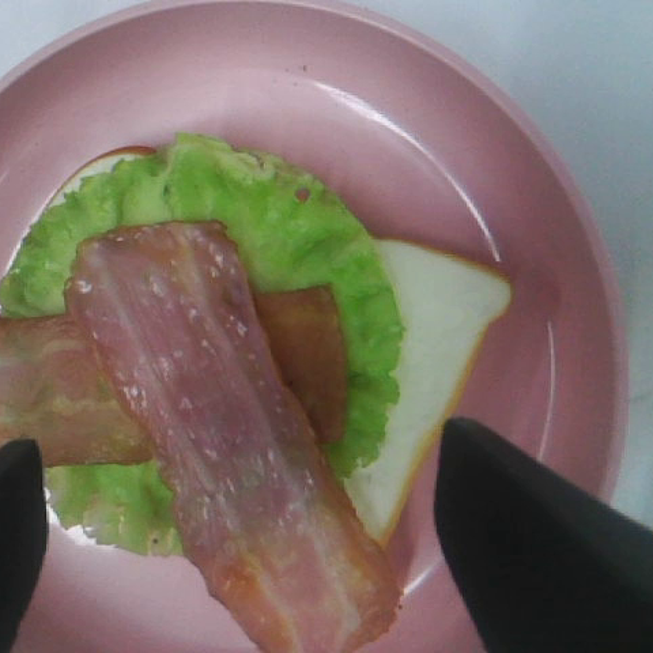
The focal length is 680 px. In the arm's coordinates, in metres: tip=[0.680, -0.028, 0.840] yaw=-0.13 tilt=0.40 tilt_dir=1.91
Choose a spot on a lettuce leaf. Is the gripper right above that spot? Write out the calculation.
Lettuce leaf: at (255, 204)
Where the gripper would land: (263, 420)
Offset right in the image ≈ -0.004 m
Offset up in the image ≈ 0.056 m
Image right, in the arm's axes = (cos(yaw), sin(yaw)) = (cos(-0.13), sin(-0.13)) = (0.992, -0.130)
Image up, in the arm's axes = (-sin(yaw), cos(yaw)) = (0.130, 0.992)
Move = offset right × image right + offset up × image up = -0.004 × (0.992, -0.130) + 0.056 × (0.130, 0.992) = (0.003, 0.056) m
Goal = tip + move = (0.680, -0.028) + (0.003, 0.056) = (0.683, 0.028) m
Length of the move = √(0.003² + 0.056²) = 0.056 m
Lined up (within 0.02 m)? 0.056 ≥ 0.02, so no
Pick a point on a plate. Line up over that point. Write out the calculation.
Plate: at (559, 340)
Where the gripper would land: (263, 420)
Offset right in the image ≈ 0.076 m
Offset up in the image ≈ 0.021 m
Image right, in the arm's axes = (cos(yaw), sin(yaw)) = (cos(-0.13), sin(-0.13)) = (0.992, -0.130)
Image up, in the arm's axes = (-sin(yaw), cos(yaw)) = (0.130, 0.992)
Move = offset right × image right + offset up × image up = 0.076 × (0.992, -0.130) + 0.021 × (0.130, 0.992) = (0.078, 0.011) m
Goal = tip + move = (0.680, -0.028) + (0.078, 0.011) = (0.758, -0.017) m
Length of the move = √(0.078² + 0.011²) = 0.079 m
Lined up before moving (within 0.02 m)? 0.079 ≥ 0.02, so no
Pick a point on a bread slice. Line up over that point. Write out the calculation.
Bread slice: at (445, 313)
Where the gripper would land: (263, 420)
Offset right in the image ≈ 0.046 m
Offset up in the image ≈ 0.027 m
Image right, in the arm's axes = (cos(yaw), sin(yaw)) = (cos(-0.13), sin(-0.13)) = (0.992, -0.130)
Image up, in the arm's axes = (-sin(yaw), cos(yaw)) = (0.130, 0.992)
Move = offset right × image right + offset up × image up = 0.046 × (0.992, -0.130) + 0.027 × (0.130, 0.992) = (0.049, 0.021) m
Goal = tip + move = (0.680, -0.028) + (0.049, 0.021) = (0.729, -0.007) m
Length of the move = √(0.049² + 0.021²) = 0.053 m
Lined up before moving (within 0.02 m)? 0.053 ≥ 0.02, so no
